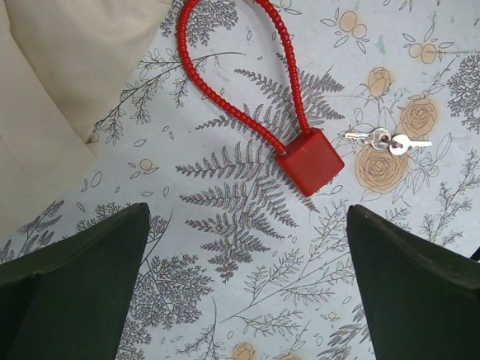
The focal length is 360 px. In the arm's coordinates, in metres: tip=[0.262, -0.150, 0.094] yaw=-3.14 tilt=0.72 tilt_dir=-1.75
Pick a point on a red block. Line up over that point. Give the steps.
Red block: at (311, 162)
Spot straight below the gripper: (229, 172)
Gap right in the picture ≈ 0.049 m
Gap up in the picture ≈ 0.009 m
Picture right, in the arm's axes = (cos(yaw), sin(yaw)) = (cos(-3.14), sin(-3.14)) = (-1.000, -0.002)
Picture up, in the arm's axes = (-sin(yaw), cos(yaw)) = (0.002, -1.000)
Move = gap right * picture right + gap up * picture up = 0.049 * (-1.000, -0.002) + 0.009 * (0.002, -1.000) = (-0.049, -0.009) m
Goal = tip + move = (0.262, -0.150) + (-0.049, -0.009) = (0.213, -0.159) m
Distance to move = sqrt((-0.049)^2 + (-0.009)^2) = 0.050 m
Lined up already (within 0.02 m)? 0.050 >= 0.02, so no
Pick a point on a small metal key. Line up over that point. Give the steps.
Small metal key: at (378, 137)
Spot straight below the gripper: (229, 172)
Gap right in the picture ≈ 0.102 m
Gap up in the picture ≈ 0.023 m
Picture right, in the arm's axes = (cos(yaw), sin(yaw)) = (cos(-3.14), sin(-3.14)) = (-1.000, -0.002)
Picture up, in the arm's axes = (-sin(yaw), cos(yaw)) = (0.002, -1.000)
Move = gap right * picture right + gap up * picture up = 0.102 * (-1.000, -0.002) + 0.023 * (0.002, -1.000) = (-0.102, -0.023) m
Goal = tip + move = (0.262, -0.150) + (-0.102, -0.023) = (0.160, -0.173) m
Distance to move = sqrt((-0.102)^2 + (-0.023)^2) = 0.105 m
Lined up already (within 0.02 m)? 0.105 >= 0.02, so no
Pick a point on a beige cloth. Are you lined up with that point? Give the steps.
Beige cloth: at (10, 87)
Spot straight below the gripper: (229, 172)
Gap right in the picture ≈ -0.101 m
Gap up in the picture ≈ 0.050 m
Picture right, in the arm's axes = (cos(yaw), sin(yaw)) = (cos(-3.14), sin(-3.14)) = (-1.000, -0.002)
Picture up, in the arm's axes = (-sin(yaw), cos(yaw)) = (0.002, -1.000)
Move = gap right * picture right + gap up * picture up = -0.101 * (-1.000, -0.002) + 0.050 * (0.002, -1.000) = (0.101, -0.050) m
Goal = tip + move = (0.262, -0.150) + (0.101, -0.050) = (0.363, -0.200) m
Distance to move = sqrt(0.101^2 + (-0.050)^2) = 0.113 m
Lined up (within 0.02 m)? 0.113 >= 0.02, so no
